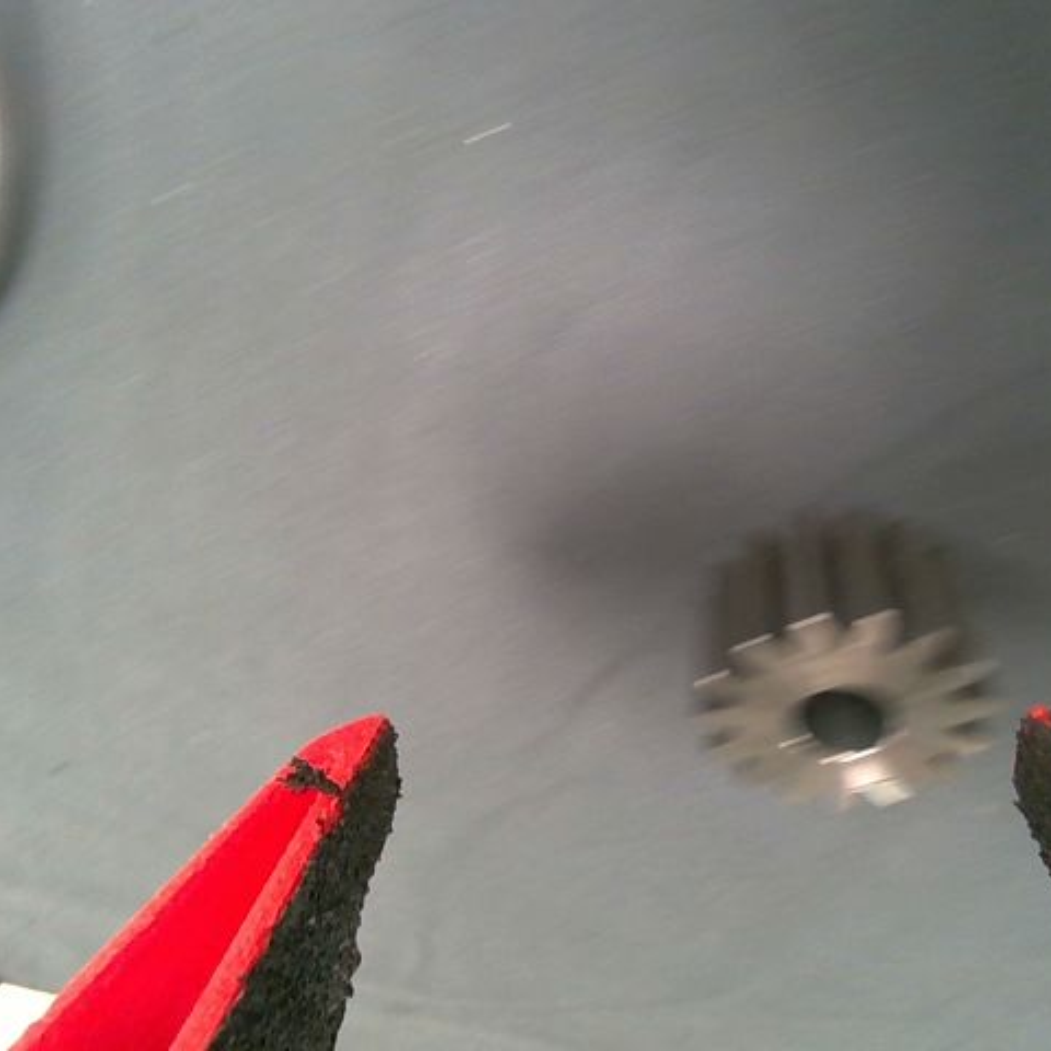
The small gear at pixel column 846, row 695 has a width of four centimetres.
Relative to the camera, the small gear at pixel column 846, row 695 sits at a depth of thirteen centimetres.
